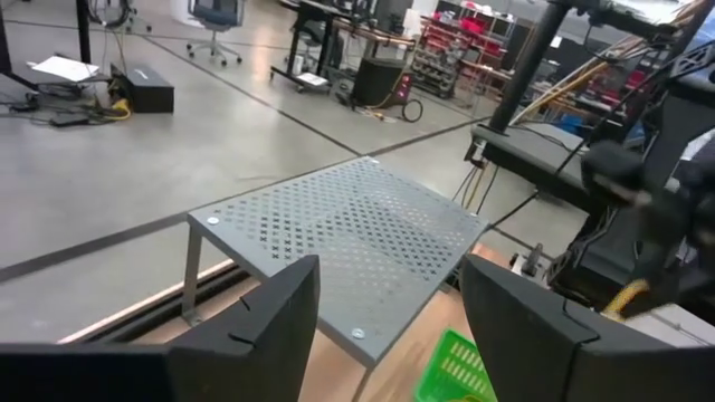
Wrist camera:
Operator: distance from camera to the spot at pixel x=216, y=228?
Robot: 12.6 inches
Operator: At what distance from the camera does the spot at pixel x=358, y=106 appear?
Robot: 165.3 inches
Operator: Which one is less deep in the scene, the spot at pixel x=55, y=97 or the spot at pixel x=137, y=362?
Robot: The spot at pixel x=137, y=362
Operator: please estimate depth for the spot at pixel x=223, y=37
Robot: 201.5 inches
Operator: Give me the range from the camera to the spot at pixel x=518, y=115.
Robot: 42.2 inches
